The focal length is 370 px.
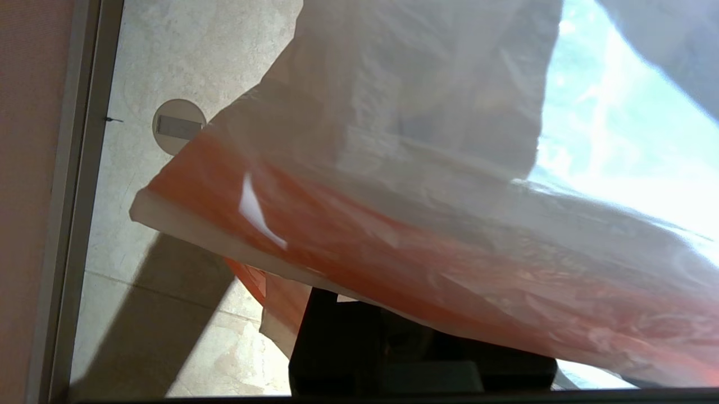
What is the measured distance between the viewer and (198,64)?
375 millimetres

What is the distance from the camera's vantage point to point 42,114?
33.3 cm

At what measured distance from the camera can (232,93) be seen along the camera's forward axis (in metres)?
0.383

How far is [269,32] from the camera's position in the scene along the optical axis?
0.362 meters

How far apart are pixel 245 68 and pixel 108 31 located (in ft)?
0.474

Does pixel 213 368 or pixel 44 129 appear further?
pixel 213 368

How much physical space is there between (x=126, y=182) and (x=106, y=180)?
24 mm

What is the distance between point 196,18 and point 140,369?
406mm

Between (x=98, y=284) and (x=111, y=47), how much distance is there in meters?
0.266

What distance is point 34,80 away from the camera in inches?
12.50

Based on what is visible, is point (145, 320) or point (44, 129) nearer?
point (44, 129)

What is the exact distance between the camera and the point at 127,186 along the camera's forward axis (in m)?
0.405

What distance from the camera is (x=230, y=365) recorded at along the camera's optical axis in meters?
0.423

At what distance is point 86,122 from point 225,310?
247mm

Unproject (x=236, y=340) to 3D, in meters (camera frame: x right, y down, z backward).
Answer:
(-0.140, 0.155, -0.417)

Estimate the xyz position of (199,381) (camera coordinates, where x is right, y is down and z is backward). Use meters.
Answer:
(-0.189, 0.209, -0.431)

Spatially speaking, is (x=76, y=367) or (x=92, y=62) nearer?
(x=92, y=62)

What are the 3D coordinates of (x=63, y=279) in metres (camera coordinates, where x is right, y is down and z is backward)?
(-0.331, 0.083, -0.406)

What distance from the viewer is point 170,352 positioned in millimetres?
429

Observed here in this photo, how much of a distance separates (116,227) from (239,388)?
234 mm

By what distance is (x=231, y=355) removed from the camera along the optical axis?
1.379 feet
